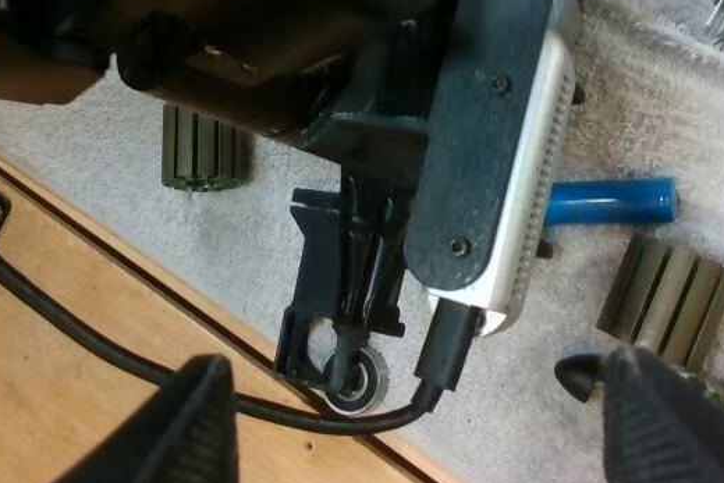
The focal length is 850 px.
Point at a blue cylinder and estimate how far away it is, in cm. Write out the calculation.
Pixel: (624, 201)
Edges: (610, 182), (610, 224)
Size in the image = 224 - 182 = 42 px
Actual size ≈ 1.7 cm
Depth = focal length * actual size / size in the image = 850 * 1.7 / 42 = 34.4 cm
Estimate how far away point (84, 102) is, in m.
0.506
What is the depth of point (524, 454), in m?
0.353
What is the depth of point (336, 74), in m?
0.256
